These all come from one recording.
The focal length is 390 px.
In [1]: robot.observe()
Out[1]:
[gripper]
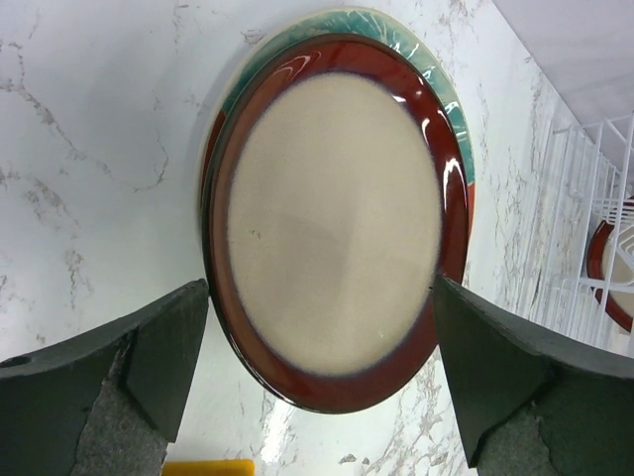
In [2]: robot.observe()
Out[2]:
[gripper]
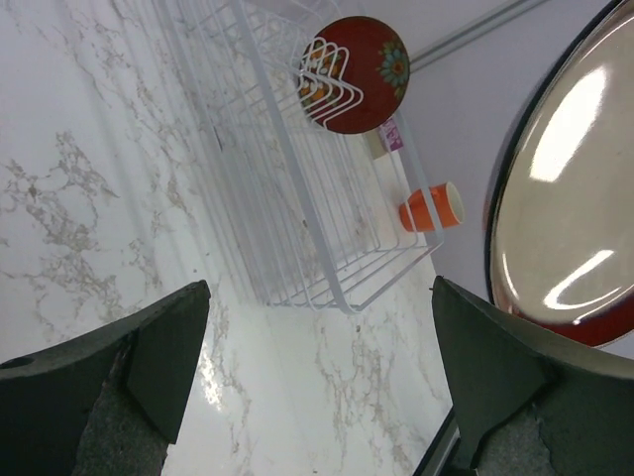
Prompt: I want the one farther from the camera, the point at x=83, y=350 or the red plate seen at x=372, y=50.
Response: The red plate seen at x=372, y=50.

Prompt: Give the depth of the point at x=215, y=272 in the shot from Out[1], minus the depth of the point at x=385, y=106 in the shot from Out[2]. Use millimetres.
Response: -382 mm.

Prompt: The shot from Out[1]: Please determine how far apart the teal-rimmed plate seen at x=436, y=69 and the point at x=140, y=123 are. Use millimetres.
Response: Around 189 mm.

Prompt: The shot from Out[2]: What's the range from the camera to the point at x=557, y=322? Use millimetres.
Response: Around 223 mm.

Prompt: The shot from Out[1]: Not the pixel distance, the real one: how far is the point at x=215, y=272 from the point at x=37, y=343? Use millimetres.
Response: Around 83 mm.

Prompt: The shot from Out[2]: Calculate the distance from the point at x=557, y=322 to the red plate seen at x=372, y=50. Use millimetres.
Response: Around 444 mm.

